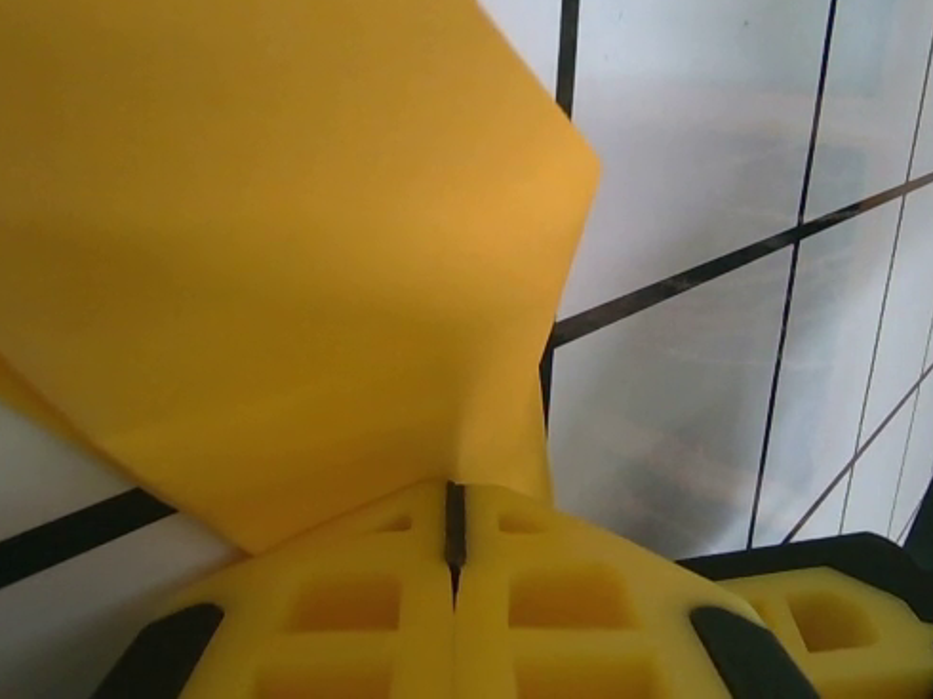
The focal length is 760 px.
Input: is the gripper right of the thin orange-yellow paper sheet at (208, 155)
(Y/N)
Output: Y
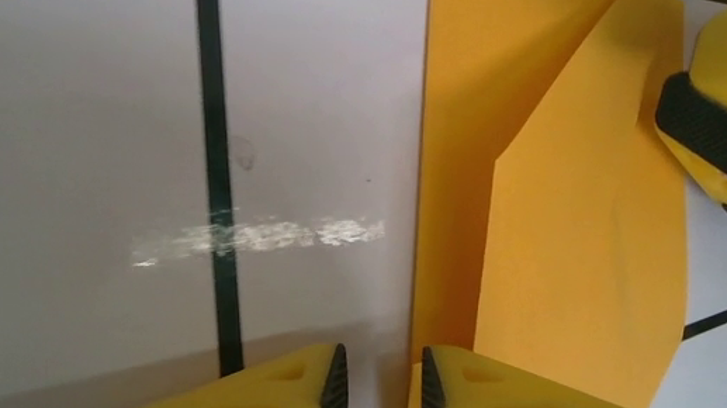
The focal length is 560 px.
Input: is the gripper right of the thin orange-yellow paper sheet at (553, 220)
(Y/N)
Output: N
